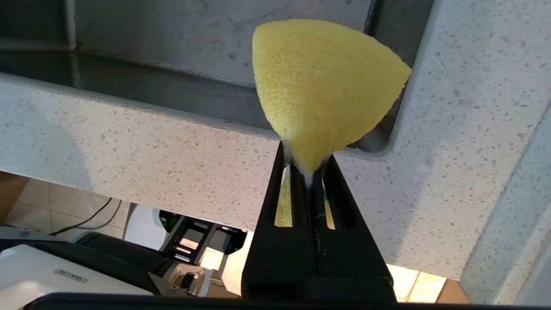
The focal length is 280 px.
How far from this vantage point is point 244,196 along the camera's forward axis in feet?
0.89

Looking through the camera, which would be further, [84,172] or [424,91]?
[84,172]

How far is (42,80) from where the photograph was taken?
0.27m

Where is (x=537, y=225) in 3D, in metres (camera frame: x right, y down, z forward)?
(0.192, 0.051, 0.202)

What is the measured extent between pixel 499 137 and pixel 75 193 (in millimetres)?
1719

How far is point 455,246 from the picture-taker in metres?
0.26

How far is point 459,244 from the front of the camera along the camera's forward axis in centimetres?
25.7

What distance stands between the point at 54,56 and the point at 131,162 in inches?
10.97

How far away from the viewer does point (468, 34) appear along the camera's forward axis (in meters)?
0.21

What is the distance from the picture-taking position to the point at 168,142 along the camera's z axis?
265 millimetres

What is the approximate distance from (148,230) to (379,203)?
1052mm

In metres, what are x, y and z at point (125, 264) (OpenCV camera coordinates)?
(-0.230, 0.164, 0.419)

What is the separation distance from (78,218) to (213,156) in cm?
158.0

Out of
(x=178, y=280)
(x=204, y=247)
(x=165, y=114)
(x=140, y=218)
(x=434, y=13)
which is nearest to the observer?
(x=434, y=13)

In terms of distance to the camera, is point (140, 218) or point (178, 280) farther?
point (140, 218)

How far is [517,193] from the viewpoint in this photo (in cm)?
22.3

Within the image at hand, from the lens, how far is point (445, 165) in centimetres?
23.7

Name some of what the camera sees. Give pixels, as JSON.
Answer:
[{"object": "yellow sponge", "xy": [320, 86]}]
